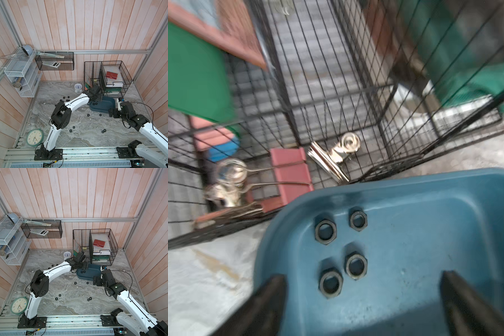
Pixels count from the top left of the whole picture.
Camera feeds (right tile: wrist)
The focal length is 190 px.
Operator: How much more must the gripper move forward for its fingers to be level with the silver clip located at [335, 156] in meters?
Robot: About 0.113 meters, forward only.
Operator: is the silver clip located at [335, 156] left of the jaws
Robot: Yep.
